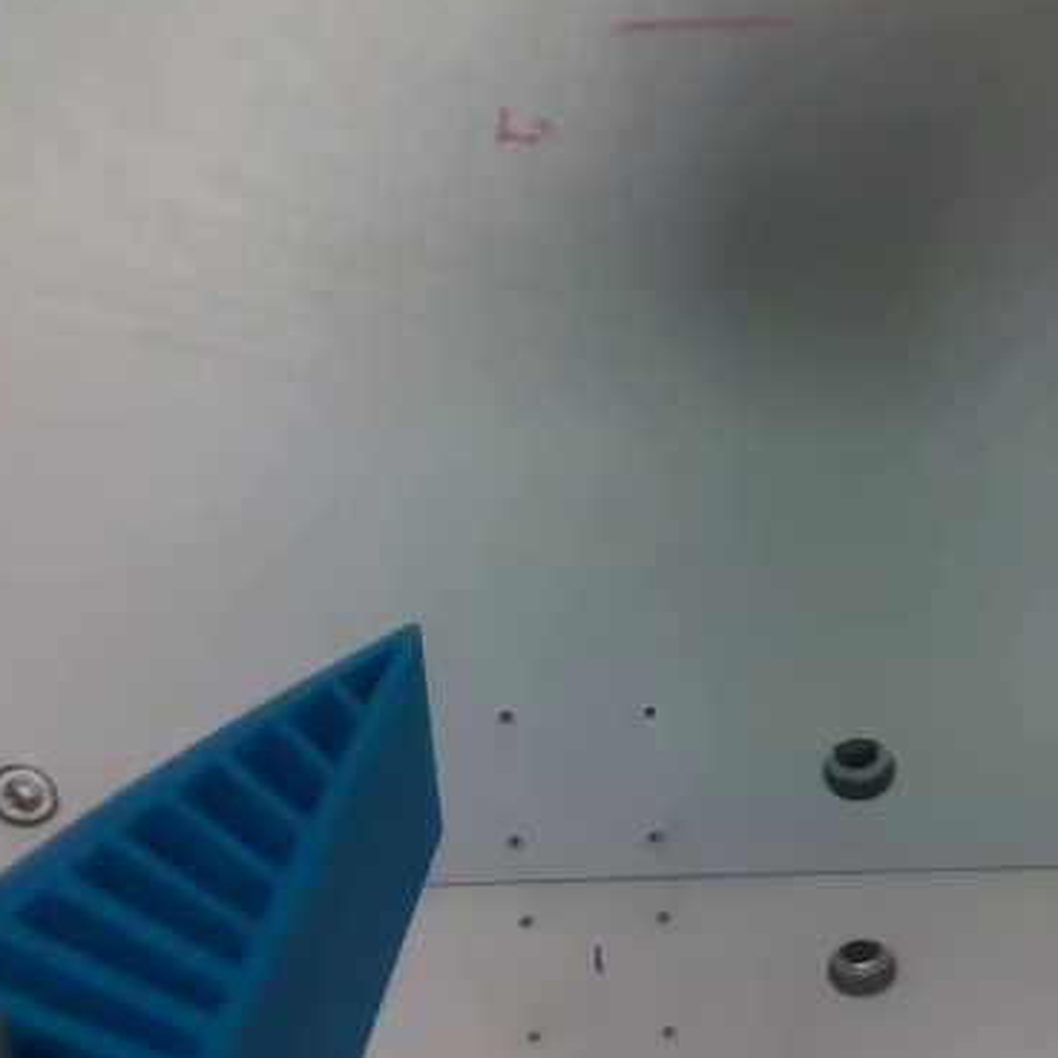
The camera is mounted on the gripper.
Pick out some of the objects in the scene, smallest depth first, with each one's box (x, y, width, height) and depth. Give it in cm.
black rubber grommet: [822, 739, 75, 63]; 44.4 cm
black rubber grommet: [828, 940, 69, 58]; 46.6 cm

